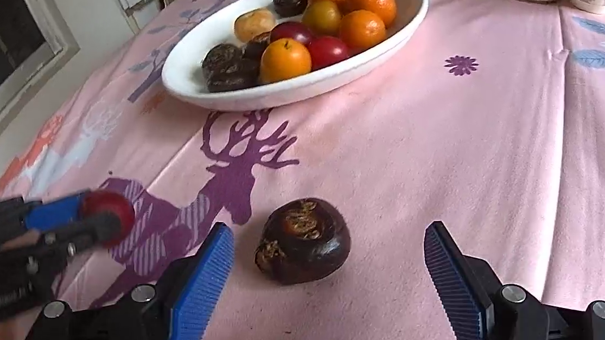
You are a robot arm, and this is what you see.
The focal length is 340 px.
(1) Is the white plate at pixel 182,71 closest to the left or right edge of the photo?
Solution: Left.
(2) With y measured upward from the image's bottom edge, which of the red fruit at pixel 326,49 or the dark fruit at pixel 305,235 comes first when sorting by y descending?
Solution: The red fruit.
